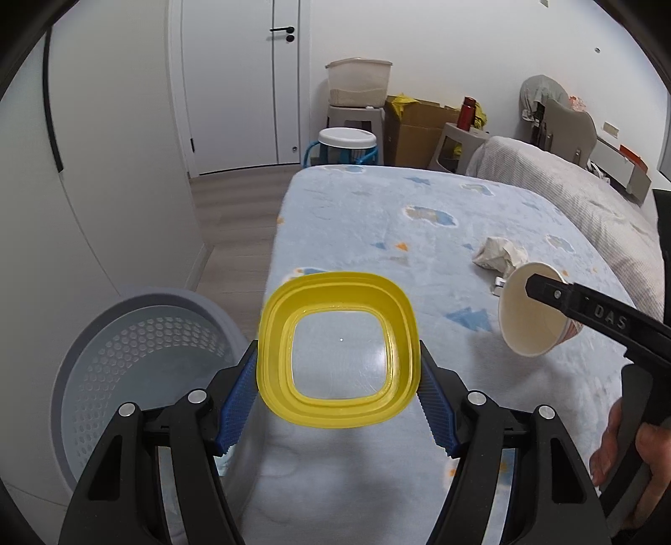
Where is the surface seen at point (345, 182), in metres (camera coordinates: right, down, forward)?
(0.016, -0.192, 0.450)

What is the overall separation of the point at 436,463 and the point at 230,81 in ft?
6.309

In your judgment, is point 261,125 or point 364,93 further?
point 261,125

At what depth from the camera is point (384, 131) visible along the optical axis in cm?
142.3

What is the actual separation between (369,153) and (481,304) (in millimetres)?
960

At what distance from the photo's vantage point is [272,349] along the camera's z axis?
4.52 inches

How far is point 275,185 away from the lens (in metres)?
1.451

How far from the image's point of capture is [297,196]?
40.6cm

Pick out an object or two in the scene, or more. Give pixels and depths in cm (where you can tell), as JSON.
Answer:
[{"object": "yellow-rimmed clear plastic lid", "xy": [339, 350]}, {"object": "grey perforated plastic bin", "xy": [139, 372], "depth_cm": 26.2}]

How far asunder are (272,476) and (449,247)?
0.330 meters

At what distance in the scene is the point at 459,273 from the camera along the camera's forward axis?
0.951ft

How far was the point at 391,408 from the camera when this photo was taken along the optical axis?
98 mm

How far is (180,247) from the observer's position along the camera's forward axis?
76.2cm

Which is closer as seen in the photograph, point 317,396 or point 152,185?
point 317,396

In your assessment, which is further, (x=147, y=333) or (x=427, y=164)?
(x=427, y=164)

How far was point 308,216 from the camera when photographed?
36.1cm

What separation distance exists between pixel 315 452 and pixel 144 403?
29.2 cm

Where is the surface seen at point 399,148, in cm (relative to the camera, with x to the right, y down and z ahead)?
(35.9, -80.0, 131.3)
